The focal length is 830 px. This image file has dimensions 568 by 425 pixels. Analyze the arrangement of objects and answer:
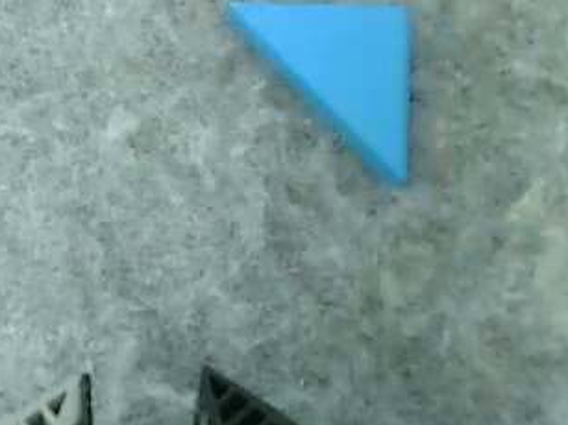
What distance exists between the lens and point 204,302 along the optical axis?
0.141m

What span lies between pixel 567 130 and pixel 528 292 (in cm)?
3.1

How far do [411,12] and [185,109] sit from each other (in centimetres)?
4.5

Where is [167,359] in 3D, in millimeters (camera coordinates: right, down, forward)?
(-19, 25, 137)

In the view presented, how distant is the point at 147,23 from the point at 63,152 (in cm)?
3.0

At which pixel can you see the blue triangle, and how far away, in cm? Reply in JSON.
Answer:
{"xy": [343, 63], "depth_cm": 14.9}

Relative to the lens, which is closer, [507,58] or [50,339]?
[50,339]

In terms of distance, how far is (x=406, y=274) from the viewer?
0.146 meters

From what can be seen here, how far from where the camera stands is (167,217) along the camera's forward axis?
14.4 centimetres

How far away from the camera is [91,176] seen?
145mm

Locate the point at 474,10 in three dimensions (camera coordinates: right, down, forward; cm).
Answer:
(3.4, -3.6, 16.3)

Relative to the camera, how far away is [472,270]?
148mm

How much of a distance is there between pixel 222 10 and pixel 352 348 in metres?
0.066

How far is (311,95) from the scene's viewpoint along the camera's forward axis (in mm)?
148

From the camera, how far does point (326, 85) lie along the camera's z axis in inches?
5.81

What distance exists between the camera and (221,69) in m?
0.153
